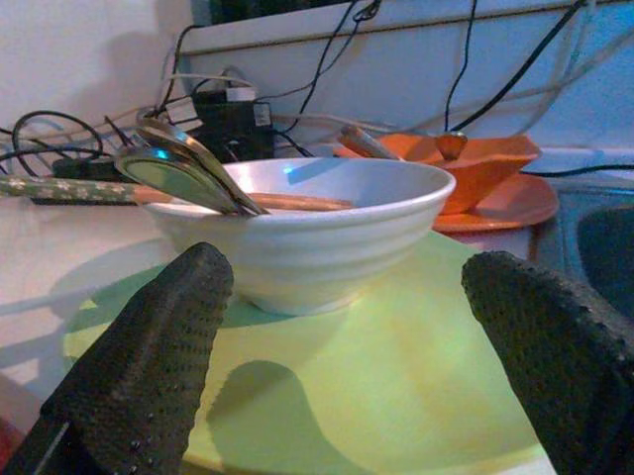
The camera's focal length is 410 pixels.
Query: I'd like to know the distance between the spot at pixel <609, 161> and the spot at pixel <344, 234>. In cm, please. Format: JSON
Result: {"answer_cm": 47.7}
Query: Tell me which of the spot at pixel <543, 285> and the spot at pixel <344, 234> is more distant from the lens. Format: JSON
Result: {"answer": "spot at pixel <344, 234>"}
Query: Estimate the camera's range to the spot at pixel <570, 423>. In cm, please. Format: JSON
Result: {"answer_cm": 6.5}
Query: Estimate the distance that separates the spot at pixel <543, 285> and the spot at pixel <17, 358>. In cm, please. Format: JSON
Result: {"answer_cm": 24.2}
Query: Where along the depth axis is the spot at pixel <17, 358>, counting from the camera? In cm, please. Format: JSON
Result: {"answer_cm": 20.5}
